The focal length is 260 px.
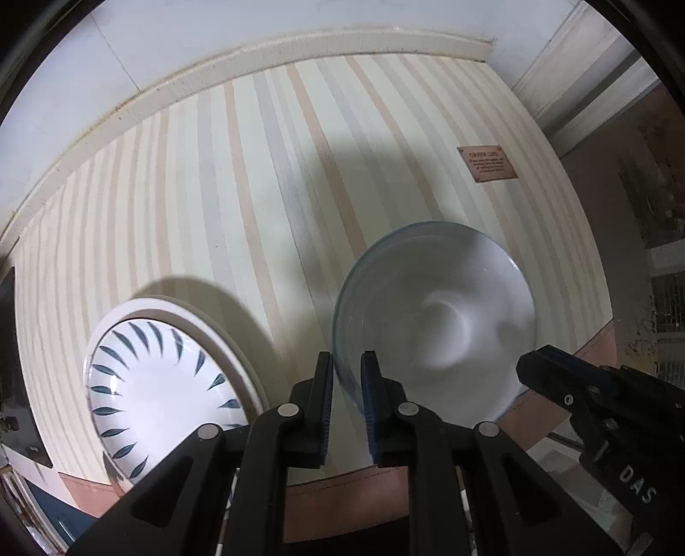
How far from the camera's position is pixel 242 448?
0.211 ft

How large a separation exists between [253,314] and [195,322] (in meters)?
0.053

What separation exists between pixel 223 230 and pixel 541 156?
16.33 inches

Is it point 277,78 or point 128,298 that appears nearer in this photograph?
point 128,298

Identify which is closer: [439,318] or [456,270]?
[456,270]

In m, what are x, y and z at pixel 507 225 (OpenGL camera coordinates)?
(0.175, 0.070, -0.237)

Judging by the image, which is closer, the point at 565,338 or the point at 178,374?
the point at 178,374

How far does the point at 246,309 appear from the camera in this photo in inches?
8.25

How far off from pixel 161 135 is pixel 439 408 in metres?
0.398

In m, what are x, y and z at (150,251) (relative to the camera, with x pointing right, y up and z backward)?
(-0.195, 0.039, -0.209)

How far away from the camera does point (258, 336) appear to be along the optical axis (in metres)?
0.208

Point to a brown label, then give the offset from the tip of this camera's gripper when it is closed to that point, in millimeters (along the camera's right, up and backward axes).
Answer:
(488, 165), offset (167, 179, -115)

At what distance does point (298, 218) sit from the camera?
0.222 m

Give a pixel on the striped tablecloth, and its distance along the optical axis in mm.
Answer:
(266, 201), 222 mm

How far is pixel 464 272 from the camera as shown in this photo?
0.147 metres

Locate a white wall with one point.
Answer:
(214, 43)

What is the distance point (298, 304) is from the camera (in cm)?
21.3

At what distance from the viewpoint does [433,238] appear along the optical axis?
13.2 centimetres

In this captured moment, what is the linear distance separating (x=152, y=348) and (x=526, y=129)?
52.6 centimetres

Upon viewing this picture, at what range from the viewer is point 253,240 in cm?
21.7
